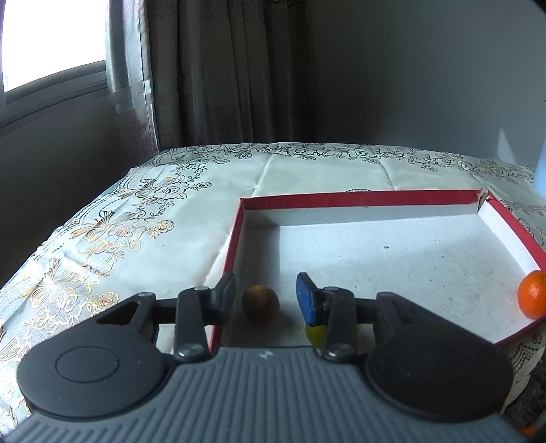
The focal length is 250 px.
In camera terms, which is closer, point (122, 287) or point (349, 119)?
point (122, 287)

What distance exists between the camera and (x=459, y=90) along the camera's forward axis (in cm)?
72.8

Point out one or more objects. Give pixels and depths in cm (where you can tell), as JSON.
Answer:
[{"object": "yellow-green fruit", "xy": [315, 334]}, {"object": "tangerine", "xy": [532, 294]}, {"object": "red tray", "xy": [358, 197], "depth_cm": 25.5}, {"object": "small brown fruit", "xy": [260, 303], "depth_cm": 15.9}]

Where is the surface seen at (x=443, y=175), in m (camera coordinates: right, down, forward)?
(0.319, -0.072, 0.373)

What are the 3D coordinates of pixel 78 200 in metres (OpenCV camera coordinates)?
(-0.547, -0.046, 0.593)

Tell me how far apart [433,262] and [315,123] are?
1.118 meters

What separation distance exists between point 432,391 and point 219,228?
0.846 feet

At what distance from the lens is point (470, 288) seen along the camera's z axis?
16.8cm

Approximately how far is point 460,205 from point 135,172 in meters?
0.558

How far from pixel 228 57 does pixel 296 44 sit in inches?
20.11

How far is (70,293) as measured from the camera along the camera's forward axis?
191 millimetres

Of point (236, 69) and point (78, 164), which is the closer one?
point (78, 164)

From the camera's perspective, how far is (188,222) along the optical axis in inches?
11.45

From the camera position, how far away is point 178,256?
24.0 cm

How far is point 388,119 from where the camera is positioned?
3.243 ft

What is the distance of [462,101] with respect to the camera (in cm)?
74.4

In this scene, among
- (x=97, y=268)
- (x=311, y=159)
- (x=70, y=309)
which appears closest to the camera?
(x=70, y=309)

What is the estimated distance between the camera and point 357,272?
20.3 centimetres
